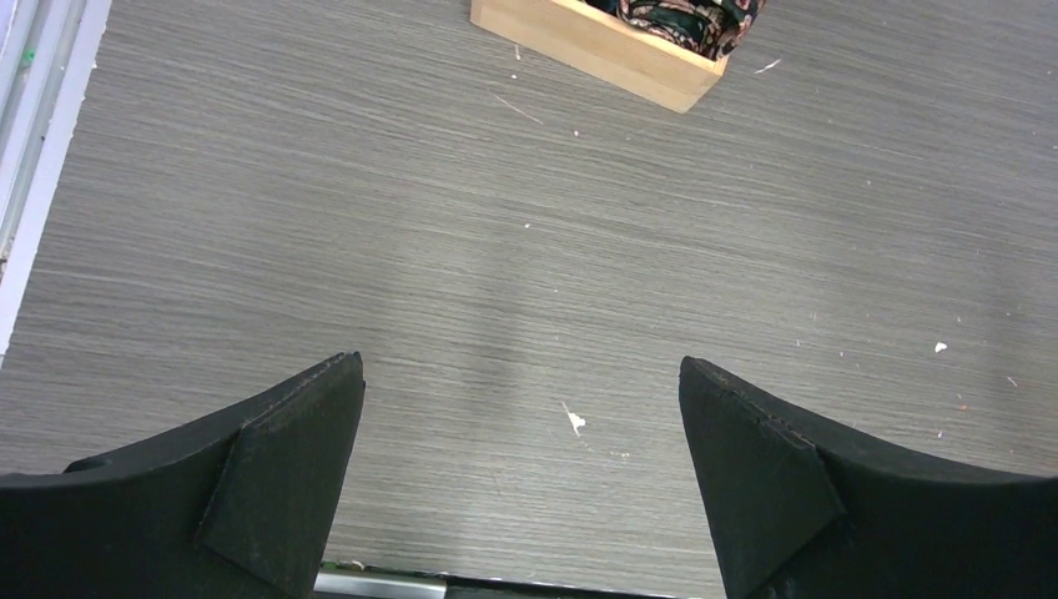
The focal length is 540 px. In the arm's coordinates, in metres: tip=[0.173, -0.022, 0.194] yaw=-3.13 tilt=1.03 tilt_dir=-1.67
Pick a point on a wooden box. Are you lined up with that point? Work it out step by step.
Wooden box: pixel (560, 28)
Going straight down, the gripper lands at: (469, 376)
Gap right in the image ≈ 0.049 m
Gap up in the image ≈ 0.212 m
Image right, in the arm's axes = (cos(yaw), sin(yaw)) = (cos(-3.13), sin(-3.13)) = (-1.000, -0.012)
Image up, in the arm's axes = (-sin(yaw), cos(yaw)) = (0.012, -1.000)
Move = gap right × image right + gap up × image up = 0.049 × (-1.000, -0.012) + 0.212 × (0.012, -1.000) = (-0.046, -0.213) m
New position = tip + move = (0.173, -0.022) + (-0.046, -0.213) = (0.127, -0.235) m
Length of the move = √((-0.046)² + (-0.213)²) = 0.218 m
Lined up (within 0.02 m)? 0.218 ≥ 0.02, so no
